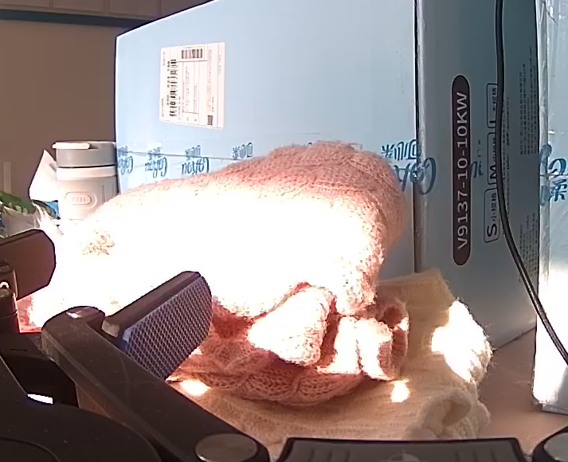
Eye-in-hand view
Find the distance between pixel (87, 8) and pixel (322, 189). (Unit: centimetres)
201.4 centimetres
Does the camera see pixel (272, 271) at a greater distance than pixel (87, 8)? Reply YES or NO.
NO
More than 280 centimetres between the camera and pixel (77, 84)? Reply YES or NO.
NO
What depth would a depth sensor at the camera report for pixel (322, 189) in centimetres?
27.4 centimetres
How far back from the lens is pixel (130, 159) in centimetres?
67.3 centimetres
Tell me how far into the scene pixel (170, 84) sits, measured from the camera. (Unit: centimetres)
57.8 centimetres
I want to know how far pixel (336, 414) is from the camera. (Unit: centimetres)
23.2 centimetres
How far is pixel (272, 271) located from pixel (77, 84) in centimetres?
198.6 centimetres
